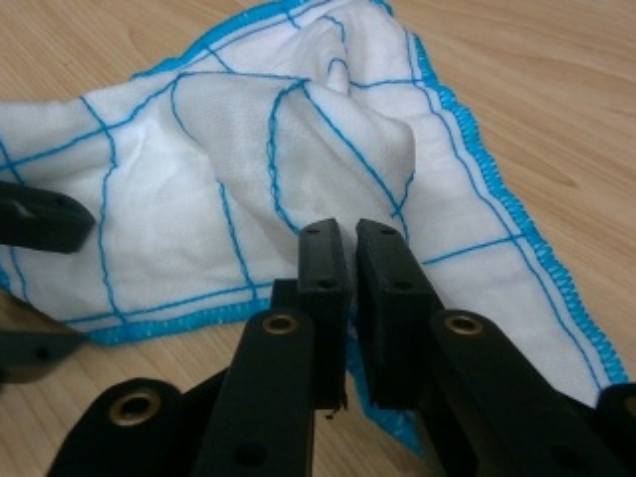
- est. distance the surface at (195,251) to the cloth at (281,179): 3.8 cm
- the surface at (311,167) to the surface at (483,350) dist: 7.1 cm
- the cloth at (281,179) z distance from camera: 12.0 cm
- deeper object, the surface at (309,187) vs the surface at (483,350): the surface at (309,187)
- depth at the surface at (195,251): 13.4 cm
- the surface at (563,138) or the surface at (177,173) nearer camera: the surface at (177,173)
